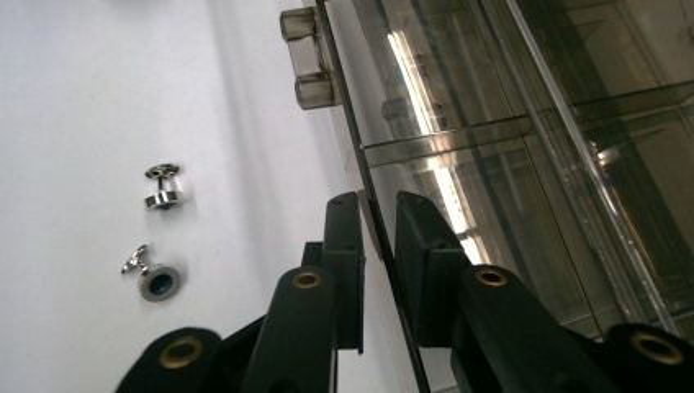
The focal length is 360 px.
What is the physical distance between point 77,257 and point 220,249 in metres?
0.071

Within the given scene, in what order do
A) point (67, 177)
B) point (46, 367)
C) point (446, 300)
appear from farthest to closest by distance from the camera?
point (67, 177) > point (46, 367) > point (446, 300)

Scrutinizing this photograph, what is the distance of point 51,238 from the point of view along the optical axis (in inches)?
7.08

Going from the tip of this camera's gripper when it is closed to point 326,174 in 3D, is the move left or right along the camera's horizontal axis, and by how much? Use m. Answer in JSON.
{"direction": "left", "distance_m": 0.020}

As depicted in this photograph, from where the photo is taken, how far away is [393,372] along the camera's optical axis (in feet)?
0.565

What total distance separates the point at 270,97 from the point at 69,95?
11.3 cm

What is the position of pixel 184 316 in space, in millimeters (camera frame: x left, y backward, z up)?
(79, -174, -59)

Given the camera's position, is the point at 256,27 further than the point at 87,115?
Yes

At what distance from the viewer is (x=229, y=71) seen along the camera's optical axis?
21.0 cm

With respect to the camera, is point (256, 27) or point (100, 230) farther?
point (256, 27)

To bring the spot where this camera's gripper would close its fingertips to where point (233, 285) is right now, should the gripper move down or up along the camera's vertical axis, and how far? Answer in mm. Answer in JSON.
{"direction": "down", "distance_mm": 38}

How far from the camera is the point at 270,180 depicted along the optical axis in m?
0.194

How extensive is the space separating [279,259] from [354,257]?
0.116m

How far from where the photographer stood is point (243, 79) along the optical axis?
20.9 cm

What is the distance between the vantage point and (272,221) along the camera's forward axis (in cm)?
18.8

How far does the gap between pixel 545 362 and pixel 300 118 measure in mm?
177

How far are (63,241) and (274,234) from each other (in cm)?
10.7

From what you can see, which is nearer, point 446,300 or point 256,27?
point 446,300

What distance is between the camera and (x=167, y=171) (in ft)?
0.613

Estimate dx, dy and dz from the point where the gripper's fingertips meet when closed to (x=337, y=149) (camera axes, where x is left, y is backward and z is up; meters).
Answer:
(0.014, -0.088, 0.033)

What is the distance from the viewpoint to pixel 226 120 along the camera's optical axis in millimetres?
202

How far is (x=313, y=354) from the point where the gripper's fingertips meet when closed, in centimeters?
6.4

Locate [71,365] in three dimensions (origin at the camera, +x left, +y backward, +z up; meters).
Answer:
(0.129, -0.165, -0.079)

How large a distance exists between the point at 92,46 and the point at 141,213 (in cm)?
10.9

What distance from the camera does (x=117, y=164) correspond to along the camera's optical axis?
0.628 feet

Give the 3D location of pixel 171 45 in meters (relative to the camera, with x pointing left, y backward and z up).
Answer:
(0.105, -0.212, 0.091)

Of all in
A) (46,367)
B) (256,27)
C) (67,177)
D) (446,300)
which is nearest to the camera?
(446,300)
